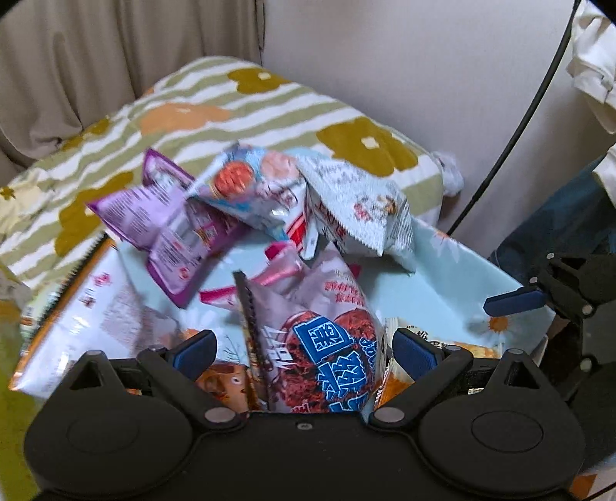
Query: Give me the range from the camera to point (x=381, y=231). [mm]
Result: 198 millimeters.
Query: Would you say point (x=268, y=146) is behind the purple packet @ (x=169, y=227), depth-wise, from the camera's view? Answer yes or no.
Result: Yes.
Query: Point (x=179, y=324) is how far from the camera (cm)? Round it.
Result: 23 centimeters.
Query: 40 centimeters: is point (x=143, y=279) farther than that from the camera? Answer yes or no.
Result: No.
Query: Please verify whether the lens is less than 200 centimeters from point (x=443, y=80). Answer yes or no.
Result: Yes.
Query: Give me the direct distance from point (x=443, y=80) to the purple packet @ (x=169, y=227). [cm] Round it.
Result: 88 centimeters.
